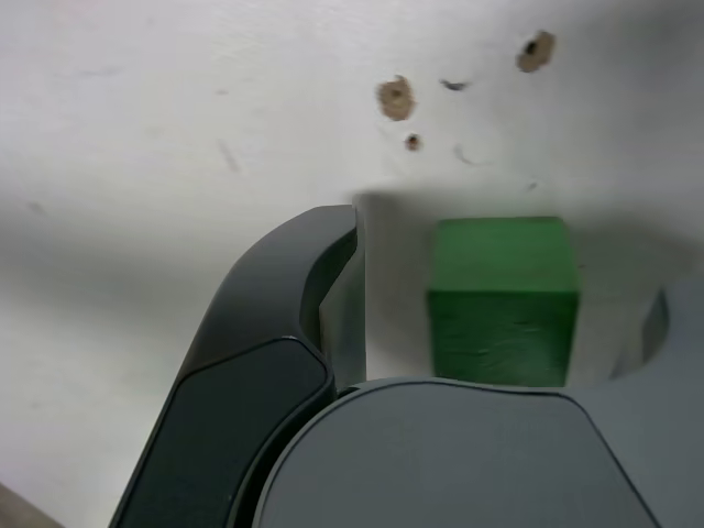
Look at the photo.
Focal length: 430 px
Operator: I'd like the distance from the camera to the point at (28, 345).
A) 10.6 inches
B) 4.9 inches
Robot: A) 10.6 inches
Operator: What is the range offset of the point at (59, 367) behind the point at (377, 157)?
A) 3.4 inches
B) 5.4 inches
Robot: B) 5.4 inches
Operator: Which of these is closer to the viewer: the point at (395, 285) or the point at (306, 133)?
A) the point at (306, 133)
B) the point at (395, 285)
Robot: A) the point at (306, 133)
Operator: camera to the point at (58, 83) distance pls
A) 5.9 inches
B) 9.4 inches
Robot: A) 5.9 inches
